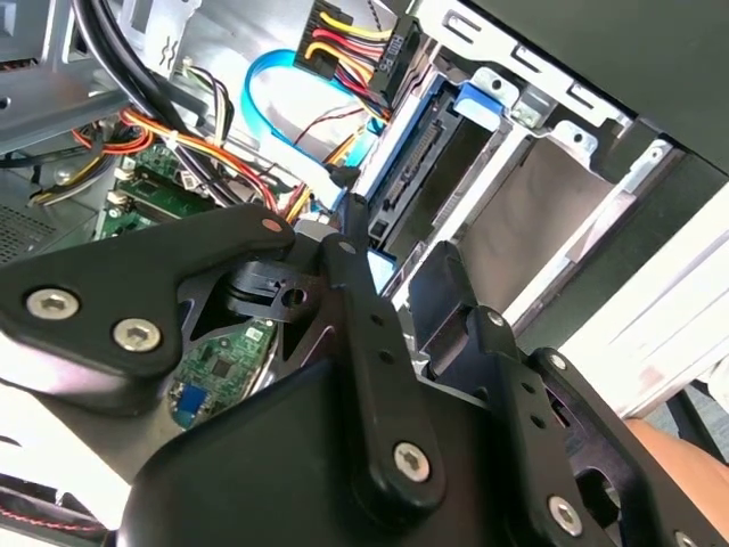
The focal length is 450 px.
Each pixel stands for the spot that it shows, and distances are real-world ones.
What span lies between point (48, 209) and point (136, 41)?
162 millimetres

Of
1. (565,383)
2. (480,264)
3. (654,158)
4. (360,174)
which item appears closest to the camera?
(565,383)

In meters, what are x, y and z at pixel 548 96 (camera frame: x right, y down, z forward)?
(0.065, -0.061, 0.157)

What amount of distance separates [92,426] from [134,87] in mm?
201

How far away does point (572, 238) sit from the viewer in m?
0.172

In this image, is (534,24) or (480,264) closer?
(534,24)

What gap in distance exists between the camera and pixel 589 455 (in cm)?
10.4

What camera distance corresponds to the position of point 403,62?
141 mm

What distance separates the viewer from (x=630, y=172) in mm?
157

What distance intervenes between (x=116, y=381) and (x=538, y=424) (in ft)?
0.246

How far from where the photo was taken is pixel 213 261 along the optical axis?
0.091 m

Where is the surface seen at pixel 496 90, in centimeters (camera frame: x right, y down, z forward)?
(4.6, -6.2, 15.4)

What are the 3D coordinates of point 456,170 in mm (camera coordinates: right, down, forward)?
(36, -39, 176)

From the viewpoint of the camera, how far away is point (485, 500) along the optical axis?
7.3 cm

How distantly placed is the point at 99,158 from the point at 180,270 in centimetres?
29.4

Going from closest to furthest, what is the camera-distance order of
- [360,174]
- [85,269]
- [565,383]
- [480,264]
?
[85,269] < [565,383] < [360,174] < [480,264]

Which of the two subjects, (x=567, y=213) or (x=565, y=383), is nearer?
(x=565, y=383)

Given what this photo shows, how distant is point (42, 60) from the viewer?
0.199 metres

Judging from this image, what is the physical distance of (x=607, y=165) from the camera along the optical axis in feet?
0.509

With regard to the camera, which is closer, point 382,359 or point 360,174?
point 382,359

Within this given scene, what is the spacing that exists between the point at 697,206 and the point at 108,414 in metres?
0.181

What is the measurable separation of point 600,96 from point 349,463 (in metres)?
0.138

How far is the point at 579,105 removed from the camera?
146 millimetres
